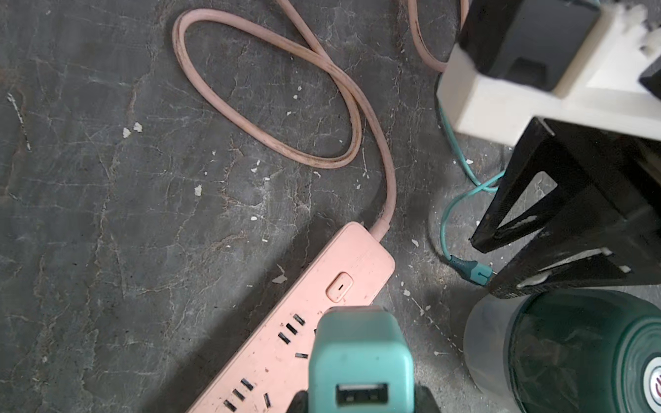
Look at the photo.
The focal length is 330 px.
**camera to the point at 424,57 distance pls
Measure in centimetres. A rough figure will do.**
Its depth is about 27 cm.

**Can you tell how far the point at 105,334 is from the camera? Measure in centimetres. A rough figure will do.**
That's 20 cm.

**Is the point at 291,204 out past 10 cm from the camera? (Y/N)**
Y

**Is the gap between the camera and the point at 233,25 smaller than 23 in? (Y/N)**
Y

